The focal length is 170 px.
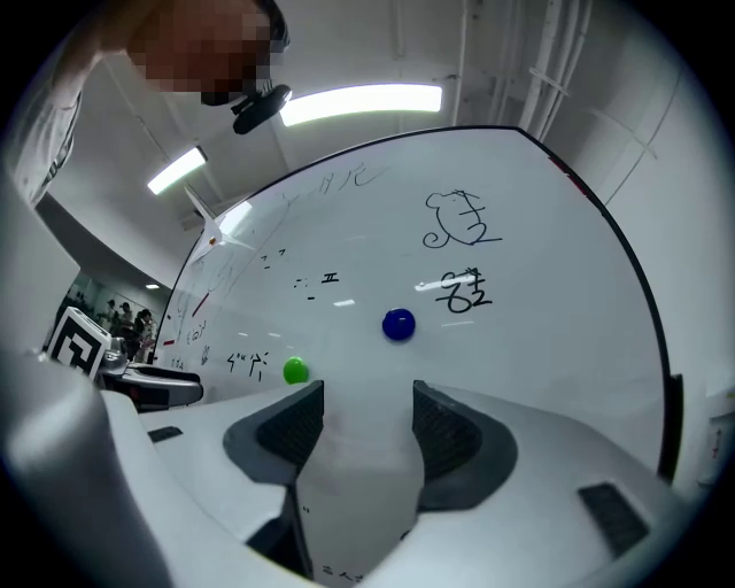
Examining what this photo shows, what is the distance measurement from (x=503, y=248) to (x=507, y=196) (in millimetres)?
96

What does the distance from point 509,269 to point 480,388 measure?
117mm

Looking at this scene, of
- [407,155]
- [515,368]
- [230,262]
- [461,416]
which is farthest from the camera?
[230,262]

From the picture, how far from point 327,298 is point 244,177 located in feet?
10.005

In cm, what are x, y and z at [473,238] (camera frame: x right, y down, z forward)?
(11.8, -6.3, 17.0)

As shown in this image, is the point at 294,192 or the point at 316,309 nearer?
the point at 316,309

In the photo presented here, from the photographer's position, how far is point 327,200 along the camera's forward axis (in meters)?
0.290

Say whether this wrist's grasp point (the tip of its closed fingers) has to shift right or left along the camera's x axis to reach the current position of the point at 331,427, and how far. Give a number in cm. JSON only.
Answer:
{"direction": "left", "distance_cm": 2.6}

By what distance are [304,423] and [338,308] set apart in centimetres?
12.5

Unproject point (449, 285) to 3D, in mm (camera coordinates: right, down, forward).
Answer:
(80, -9, 158)

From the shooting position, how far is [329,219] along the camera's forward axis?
0.858 ft

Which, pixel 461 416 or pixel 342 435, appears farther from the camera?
pixel 342 435

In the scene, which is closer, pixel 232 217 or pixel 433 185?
pixel 433 185

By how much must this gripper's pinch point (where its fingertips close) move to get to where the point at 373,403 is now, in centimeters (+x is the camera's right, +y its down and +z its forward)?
(1.3, 4.1, 2.9)

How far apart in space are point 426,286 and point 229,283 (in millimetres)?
359

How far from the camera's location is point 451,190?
210 millimetres

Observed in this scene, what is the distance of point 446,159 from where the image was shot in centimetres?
24.6

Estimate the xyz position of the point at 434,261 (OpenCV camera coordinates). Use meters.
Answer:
(0.071, -0.036, 0.174)

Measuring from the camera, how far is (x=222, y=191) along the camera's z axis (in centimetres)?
209.7

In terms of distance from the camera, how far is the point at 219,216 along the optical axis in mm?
560

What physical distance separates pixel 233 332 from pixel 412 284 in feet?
0.891

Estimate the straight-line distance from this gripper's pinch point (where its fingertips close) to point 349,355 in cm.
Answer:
5.6

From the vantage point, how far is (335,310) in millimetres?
187

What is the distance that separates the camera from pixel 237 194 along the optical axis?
2194mm

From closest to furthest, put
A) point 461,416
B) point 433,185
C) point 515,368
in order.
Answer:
point 461,416 < point 515,368 < point 433,185

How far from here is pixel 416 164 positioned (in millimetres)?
260

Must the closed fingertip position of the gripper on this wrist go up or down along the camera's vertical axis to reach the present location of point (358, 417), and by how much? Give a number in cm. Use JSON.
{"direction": "down", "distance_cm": 5.4}
